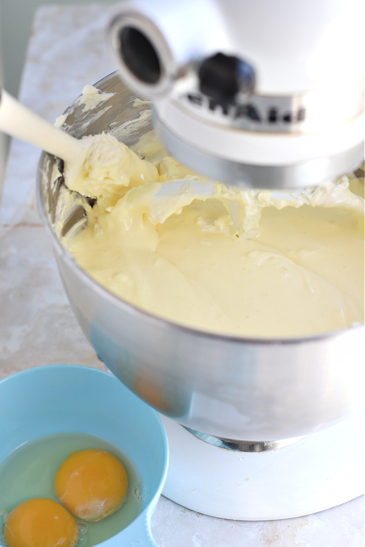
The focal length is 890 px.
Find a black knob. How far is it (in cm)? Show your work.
Position in the image: (225, 78)
Opposite edges: (199, 76), (254, 78)
Apparent size = √((254 - 199)² + (78 - 76)²) = 55 px
Actual size ≈ 2.4 cm
Distance from the camera = focal length × actual size / apparent size = 890 × 2.4 / 55 = 38.8 cm
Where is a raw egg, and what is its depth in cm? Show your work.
Position in the image: (91, 484)
Opposite edges: (55, 476), (126, 492)
Apparent size = √((126 - 55)² + (492 - 476)²) = 73 px
Actual size ≈ 4.8 cm
Distance from the camera = focal length × actual size / apparent size = 890 × 4.8 / 73 = 58.5 cm
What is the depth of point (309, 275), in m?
0.659
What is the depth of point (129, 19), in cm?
38.8
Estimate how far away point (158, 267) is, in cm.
65.8
